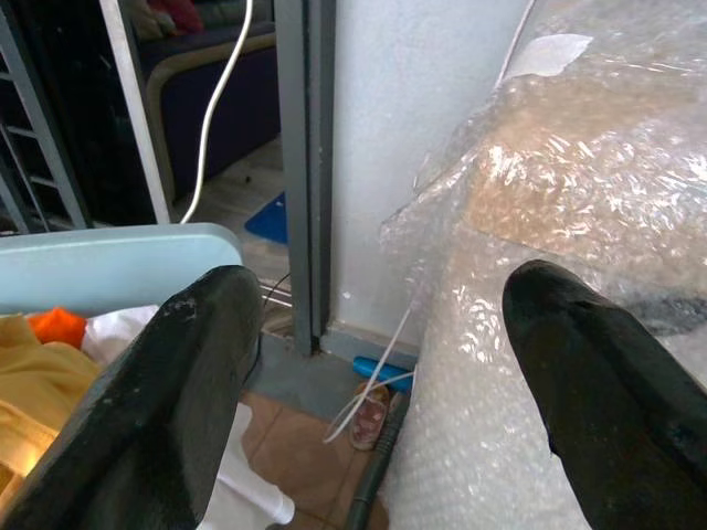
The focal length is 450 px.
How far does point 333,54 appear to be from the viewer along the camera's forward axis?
0.717 metres

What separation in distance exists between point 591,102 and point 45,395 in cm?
27.9

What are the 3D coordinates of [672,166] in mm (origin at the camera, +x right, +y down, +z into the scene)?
(114, -35, 162)

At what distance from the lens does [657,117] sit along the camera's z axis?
165 mm

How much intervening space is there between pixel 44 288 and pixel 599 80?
1.453ft

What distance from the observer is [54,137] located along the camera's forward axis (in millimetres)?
975

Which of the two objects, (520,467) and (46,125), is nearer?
(520,467)

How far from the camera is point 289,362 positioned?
1.019 m

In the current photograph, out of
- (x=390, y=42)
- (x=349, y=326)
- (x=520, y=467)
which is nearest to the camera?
(x=520, y=467)

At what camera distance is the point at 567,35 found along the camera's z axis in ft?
0.671

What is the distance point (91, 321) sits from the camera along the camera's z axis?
15.21 inches

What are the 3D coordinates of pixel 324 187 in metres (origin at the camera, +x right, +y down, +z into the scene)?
(-0.061, -0.142, 0.834)

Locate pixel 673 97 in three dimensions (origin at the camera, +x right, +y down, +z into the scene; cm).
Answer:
(11.9, -6.2, 16.8)

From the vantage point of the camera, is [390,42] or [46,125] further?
[46,125]

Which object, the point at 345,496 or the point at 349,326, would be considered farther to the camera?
the point at 349,326

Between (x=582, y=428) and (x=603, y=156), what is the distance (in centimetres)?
13.0

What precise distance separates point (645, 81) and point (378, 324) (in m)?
0.843

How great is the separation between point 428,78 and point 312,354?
640 mm

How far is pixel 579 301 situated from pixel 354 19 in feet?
2.341

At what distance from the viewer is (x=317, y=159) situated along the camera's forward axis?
2.606 ft

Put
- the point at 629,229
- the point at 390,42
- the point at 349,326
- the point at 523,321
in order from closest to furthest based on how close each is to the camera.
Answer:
the point at 523,321 → the point at 629,229 → the point at 390,42 → the point at 349,326

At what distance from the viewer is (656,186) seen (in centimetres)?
16.5

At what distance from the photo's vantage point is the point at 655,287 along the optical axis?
6.91 inches
